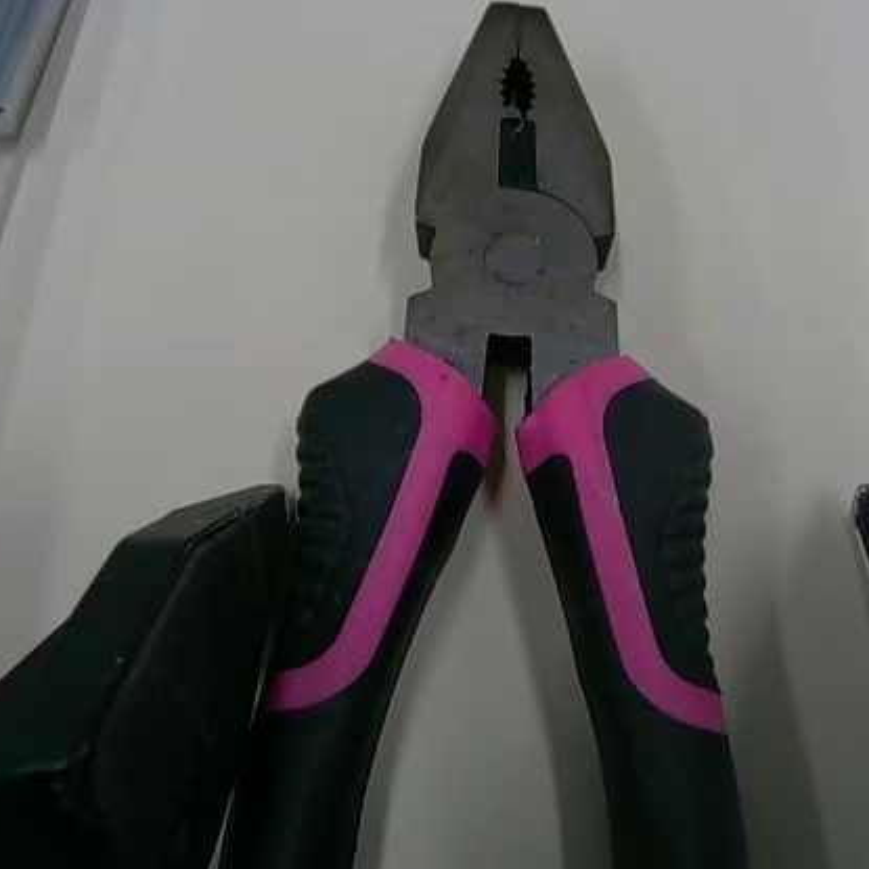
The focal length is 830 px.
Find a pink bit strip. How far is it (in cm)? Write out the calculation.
Pixel: (566, 428)
Edge pixels: (575, 376), (647, 697)
Size in pixels = √((647 - 575)² + (697 - 376)²) = 329 px
True size ≈ 3.6 cm
Distance = focal length · true size / size in pixels = 830 · 3.6 / 329 = 9.1 cm
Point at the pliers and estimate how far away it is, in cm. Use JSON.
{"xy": [514, 204], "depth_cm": 10.9}
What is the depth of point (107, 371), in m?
0.113
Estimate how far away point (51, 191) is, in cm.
12.3
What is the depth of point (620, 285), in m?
0.120
